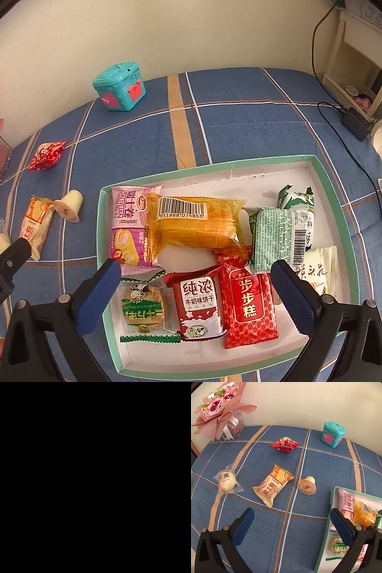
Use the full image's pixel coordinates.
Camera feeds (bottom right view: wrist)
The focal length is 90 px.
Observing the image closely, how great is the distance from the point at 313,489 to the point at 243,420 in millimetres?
526

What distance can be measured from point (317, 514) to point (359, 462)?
273mm

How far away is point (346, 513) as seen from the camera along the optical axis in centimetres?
15.6

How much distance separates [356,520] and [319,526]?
0.099 meters

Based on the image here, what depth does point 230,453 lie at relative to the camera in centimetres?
31.7

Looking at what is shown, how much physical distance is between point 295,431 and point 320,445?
0.134 m

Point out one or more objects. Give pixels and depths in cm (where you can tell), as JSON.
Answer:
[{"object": "orange swiss roll", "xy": [272, 485], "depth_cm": 20.5}, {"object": "pink bouquet", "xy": [220, 410]}, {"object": "bench", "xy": [265, 536], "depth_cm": 17.5}, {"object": "jelly cup", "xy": [306, 485], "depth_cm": 20.9}, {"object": "red candy pack", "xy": [285, 444], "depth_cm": 26.5}, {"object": "teal toy box", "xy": [333, 435], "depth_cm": 27.0}]

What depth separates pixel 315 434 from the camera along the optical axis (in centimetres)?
35.8

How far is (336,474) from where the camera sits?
0.815ft

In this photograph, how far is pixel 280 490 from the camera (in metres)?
0.223

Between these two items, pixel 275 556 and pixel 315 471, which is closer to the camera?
pixel 275 556

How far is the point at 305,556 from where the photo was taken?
5.67 inches

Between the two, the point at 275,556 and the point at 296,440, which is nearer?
the point at 275,556

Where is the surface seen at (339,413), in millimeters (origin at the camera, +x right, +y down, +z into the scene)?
(242, -311, 290)

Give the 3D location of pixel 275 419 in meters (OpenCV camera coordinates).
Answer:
(-0.064, -0.317, 0.416)

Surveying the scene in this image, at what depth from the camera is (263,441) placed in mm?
334

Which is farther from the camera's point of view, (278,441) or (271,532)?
(278,441)

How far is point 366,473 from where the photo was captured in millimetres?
247
